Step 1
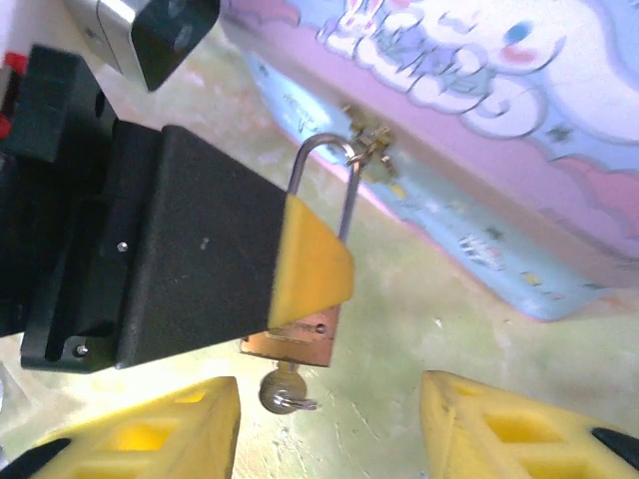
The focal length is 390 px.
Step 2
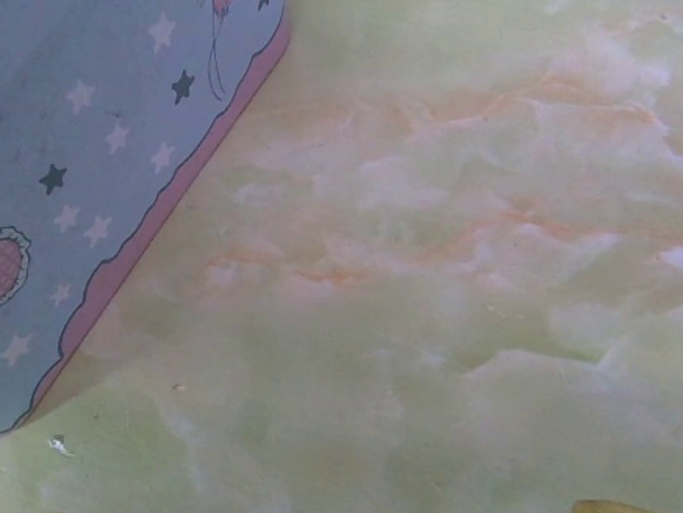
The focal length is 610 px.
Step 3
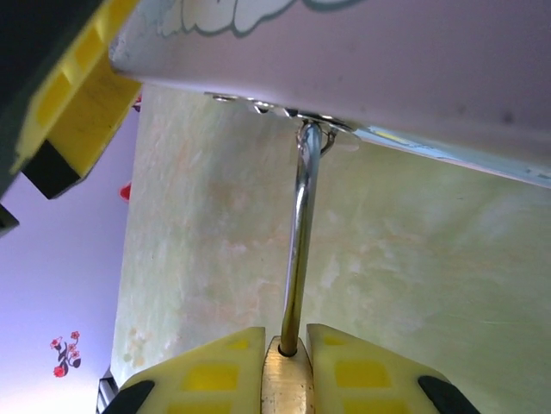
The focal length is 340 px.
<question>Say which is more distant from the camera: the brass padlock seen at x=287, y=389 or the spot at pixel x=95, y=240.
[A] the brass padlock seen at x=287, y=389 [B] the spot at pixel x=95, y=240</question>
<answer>B</answer>
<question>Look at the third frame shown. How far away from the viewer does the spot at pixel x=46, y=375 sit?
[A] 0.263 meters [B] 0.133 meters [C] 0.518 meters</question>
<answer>C</answer>
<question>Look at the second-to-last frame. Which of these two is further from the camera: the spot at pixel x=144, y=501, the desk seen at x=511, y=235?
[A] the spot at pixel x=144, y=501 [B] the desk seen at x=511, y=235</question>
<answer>B</answer>
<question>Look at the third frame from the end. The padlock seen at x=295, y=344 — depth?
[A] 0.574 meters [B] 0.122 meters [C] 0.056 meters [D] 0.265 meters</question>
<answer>B</answer>
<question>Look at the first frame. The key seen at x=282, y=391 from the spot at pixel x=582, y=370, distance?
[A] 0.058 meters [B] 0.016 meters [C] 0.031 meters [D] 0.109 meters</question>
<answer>D</answer>
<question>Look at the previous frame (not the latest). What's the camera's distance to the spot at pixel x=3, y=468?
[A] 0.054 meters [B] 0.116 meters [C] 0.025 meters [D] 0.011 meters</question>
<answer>B</answer>
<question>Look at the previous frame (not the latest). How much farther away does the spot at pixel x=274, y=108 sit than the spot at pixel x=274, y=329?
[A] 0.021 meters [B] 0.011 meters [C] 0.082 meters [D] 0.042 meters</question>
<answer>A</answer>
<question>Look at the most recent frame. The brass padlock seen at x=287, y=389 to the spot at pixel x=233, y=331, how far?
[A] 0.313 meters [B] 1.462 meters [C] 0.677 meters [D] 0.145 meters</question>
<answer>D</answer>
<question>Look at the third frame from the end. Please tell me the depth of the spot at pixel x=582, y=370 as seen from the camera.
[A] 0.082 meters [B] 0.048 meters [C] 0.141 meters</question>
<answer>C</answer>
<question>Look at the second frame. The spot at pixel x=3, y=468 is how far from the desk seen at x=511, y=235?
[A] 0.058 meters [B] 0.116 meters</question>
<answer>B</answer>
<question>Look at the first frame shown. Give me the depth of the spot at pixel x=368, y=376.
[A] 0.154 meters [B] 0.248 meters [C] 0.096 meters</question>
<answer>A</answer>
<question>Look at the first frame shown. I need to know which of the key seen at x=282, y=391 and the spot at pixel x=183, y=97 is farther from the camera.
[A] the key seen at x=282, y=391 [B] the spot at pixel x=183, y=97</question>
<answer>B</answer>
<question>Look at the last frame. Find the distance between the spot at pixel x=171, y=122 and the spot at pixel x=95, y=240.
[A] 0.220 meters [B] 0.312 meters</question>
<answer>B</answer>
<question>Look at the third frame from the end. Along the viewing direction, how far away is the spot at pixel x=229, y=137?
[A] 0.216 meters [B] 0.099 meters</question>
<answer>A</answer>
